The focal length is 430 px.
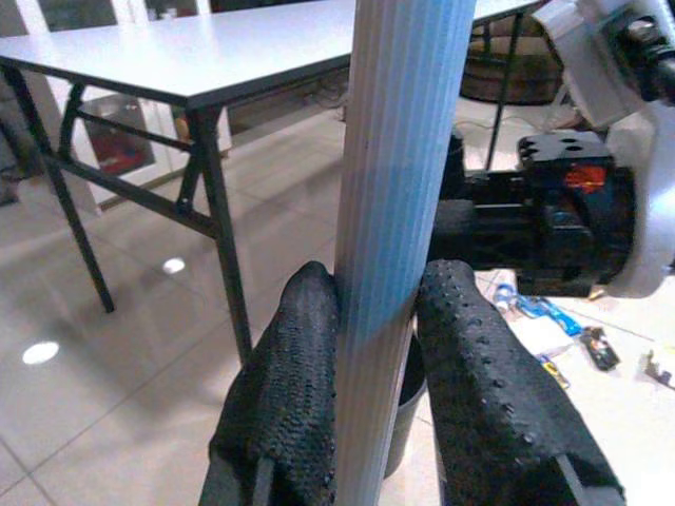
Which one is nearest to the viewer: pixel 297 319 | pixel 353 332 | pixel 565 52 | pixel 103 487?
pixel 297 319

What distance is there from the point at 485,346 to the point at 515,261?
10.2 cm

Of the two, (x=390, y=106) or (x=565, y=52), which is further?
(x=565, y=52)

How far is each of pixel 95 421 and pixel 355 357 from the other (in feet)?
3.411

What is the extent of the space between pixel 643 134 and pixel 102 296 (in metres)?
1.237

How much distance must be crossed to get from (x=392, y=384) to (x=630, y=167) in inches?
4.44

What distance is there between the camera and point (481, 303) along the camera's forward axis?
83 mm

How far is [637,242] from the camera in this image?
0.472 ft

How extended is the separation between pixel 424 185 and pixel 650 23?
0.285 feet

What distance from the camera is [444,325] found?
3.12 inches

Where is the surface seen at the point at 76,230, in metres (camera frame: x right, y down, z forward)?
(-0.639, -0.059, 1.034)

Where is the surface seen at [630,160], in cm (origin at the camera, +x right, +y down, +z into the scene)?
(10.1, -3.2, 14.4)

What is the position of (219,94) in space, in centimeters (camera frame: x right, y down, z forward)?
(-16.2, -22.1, 58.2)

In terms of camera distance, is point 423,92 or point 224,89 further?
point 224,89

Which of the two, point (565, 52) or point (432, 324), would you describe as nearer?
point (432, 324)

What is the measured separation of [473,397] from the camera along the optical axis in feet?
0.197

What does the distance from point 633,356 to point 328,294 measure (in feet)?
4.115

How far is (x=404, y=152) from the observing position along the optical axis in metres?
0.083

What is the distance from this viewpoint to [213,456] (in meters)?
0.057

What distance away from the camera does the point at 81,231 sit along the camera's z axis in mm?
1046

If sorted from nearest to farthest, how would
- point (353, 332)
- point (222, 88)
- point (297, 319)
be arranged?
point (297, 319)
point (353, 332)
point (222, 88)

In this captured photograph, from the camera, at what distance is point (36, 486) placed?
83.2 cm

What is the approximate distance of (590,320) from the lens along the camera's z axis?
1.160m
